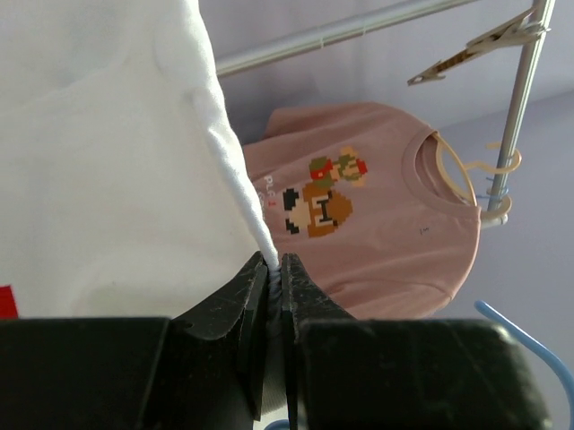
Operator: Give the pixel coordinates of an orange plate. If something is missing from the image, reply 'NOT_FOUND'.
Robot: NOT_FOUND
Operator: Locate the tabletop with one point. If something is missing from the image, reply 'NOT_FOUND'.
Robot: NOT_FOUND
